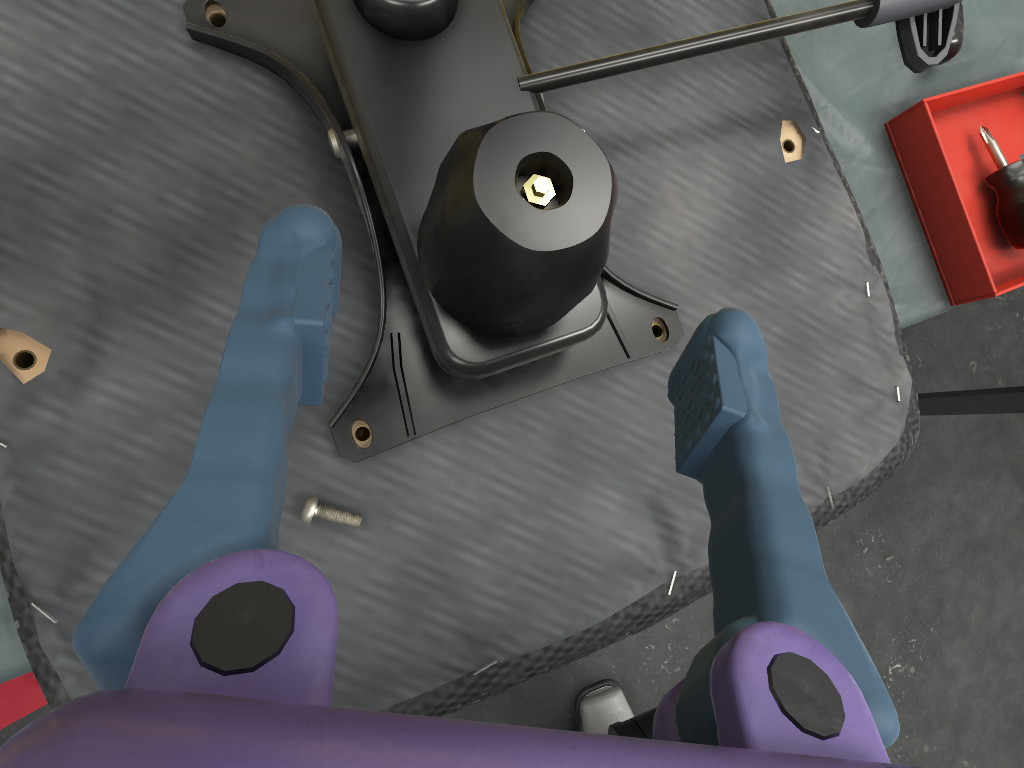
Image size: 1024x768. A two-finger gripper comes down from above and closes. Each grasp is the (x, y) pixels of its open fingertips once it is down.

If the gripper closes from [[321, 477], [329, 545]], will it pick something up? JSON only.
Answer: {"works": true}

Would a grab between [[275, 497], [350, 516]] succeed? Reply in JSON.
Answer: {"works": false, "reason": "slips"}

